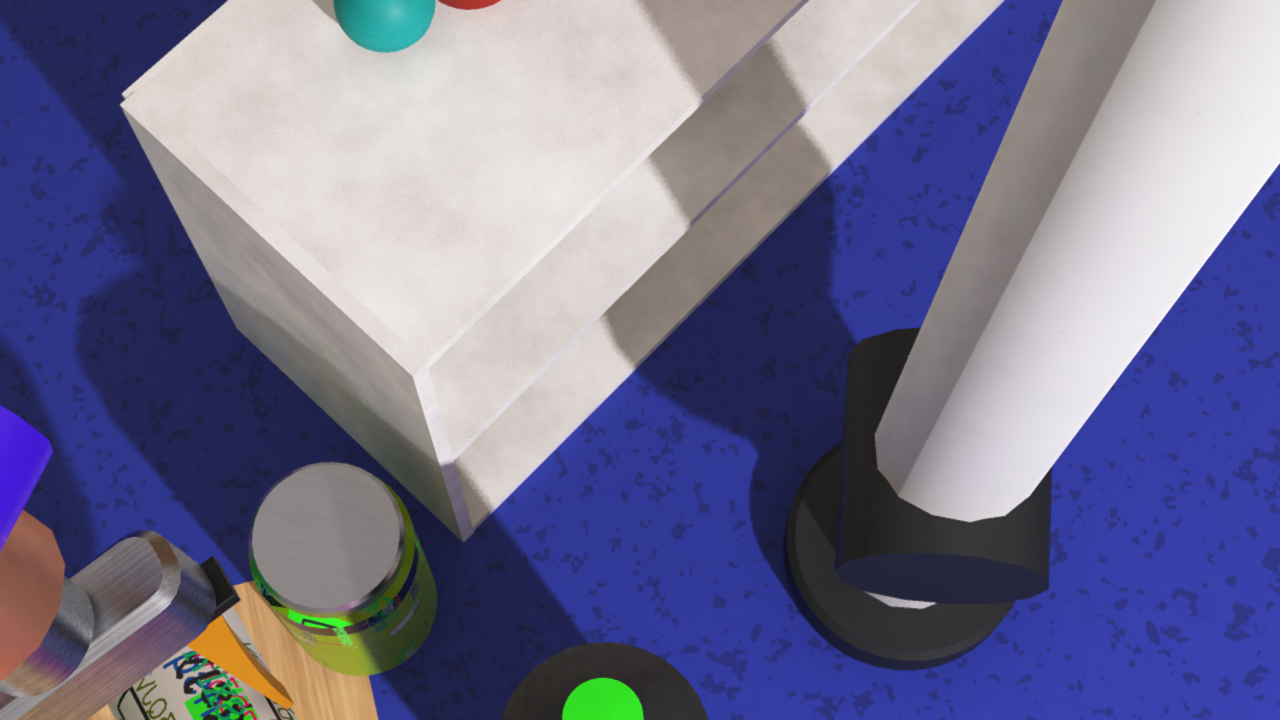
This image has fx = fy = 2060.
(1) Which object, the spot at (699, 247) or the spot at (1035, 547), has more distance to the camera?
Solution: The farther one is the spot at (699, 247).
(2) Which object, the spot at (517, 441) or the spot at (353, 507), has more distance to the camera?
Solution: The farther one is the spot at (517, 441).
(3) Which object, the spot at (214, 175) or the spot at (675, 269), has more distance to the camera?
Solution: The farther one is the spot at (675, 269).
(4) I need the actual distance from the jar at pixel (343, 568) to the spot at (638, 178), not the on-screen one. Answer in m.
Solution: They're about 0.239 m apart.
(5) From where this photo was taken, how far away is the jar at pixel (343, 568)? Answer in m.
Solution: Depth: 0.945 m.
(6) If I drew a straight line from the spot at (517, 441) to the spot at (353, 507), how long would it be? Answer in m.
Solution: Close to 0.173 m.
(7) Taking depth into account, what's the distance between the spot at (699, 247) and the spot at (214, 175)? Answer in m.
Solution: Roughly 0.355 m in a straight line.
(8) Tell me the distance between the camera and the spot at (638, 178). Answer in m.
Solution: That's 1.015 m.
